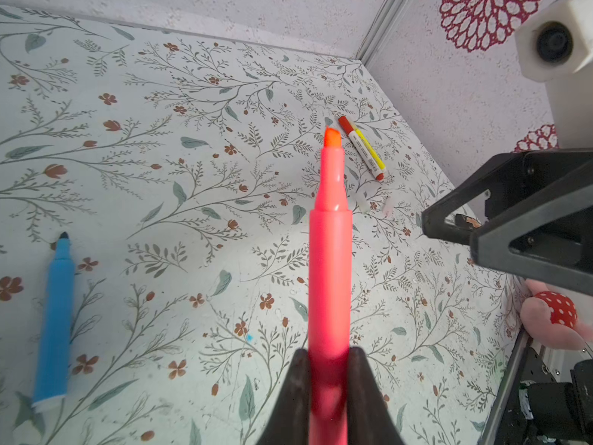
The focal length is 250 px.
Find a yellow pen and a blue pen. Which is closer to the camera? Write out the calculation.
Yellow pen: pixel (373, 154), depth ≈ 49.2 cm
Blue pen: pixel (55, 319), depth ≈ 18.6 cm
Depths: 18.6 < 49.2
Closer to the camera: blue pen
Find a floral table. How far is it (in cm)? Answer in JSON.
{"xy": [188, 112], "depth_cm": 34.6}
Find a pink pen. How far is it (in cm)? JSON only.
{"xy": [330, 268], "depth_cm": 8.4}
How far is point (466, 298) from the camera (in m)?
0.443
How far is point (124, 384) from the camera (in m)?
0.195
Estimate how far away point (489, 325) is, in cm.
43.9
